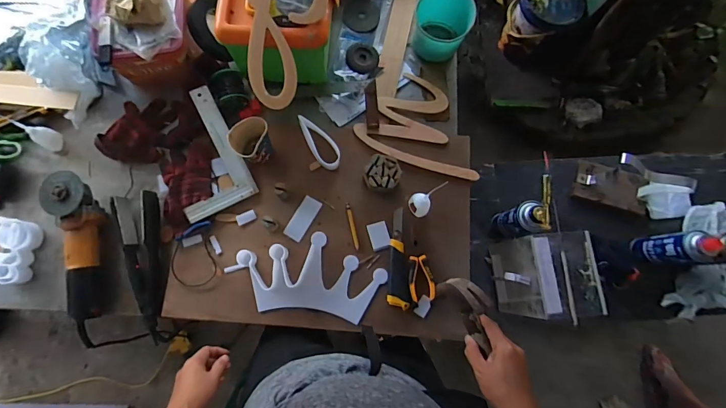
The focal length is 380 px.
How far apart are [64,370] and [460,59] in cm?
199.8

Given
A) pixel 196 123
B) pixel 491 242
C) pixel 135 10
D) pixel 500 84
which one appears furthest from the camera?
pixel 500 84

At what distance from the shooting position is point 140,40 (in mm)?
721

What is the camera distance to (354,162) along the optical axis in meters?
0.801

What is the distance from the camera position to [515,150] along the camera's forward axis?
1.443 meters

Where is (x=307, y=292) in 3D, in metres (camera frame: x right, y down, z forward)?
(-0.109, 0.170, 0.731)

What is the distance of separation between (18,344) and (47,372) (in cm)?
15.2

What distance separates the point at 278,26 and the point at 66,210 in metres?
0.532

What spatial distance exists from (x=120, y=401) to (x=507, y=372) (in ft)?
4.867

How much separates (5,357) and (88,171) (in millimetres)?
1104

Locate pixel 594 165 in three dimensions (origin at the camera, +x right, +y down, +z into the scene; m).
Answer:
(0.585, -0.099, 0.993)

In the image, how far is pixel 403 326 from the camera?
2.465 feet

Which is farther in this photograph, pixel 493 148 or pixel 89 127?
pixel 493 148

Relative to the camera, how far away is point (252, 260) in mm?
723

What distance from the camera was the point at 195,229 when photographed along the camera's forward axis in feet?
2.443

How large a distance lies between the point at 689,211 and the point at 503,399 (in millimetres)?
815

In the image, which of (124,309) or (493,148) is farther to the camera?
(493,148)

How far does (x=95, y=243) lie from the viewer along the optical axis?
2.386ft

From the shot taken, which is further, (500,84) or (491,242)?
(500,84)

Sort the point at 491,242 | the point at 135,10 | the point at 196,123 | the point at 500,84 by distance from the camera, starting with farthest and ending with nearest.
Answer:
the point at 500,84, the point at 491,242, the point at 196,123, the point at 135,10

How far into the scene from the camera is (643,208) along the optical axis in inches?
38.84

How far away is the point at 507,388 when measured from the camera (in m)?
0.549

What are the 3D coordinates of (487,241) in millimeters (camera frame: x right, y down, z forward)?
(308, 92, 970)
